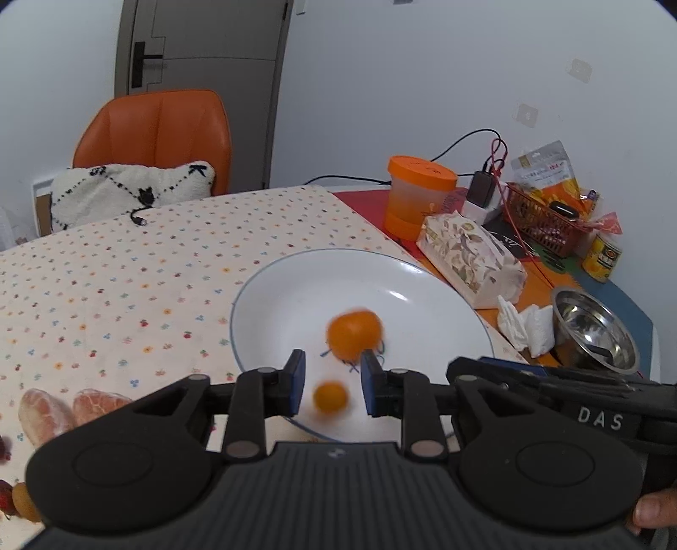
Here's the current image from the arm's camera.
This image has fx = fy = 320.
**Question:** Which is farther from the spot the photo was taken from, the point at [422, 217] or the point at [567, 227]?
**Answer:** The point at [567, 227]

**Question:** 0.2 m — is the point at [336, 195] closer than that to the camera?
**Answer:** No

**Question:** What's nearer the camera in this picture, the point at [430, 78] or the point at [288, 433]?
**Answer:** The point at [288, 433]

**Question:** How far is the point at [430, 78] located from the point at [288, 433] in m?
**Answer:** 0.987 m

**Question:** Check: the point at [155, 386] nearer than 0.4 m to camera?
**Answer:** Yes

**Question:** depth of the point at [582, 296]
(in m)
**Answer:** 0.318 m

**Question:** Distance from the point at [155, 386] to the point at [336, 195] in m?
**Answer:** 0.431 m

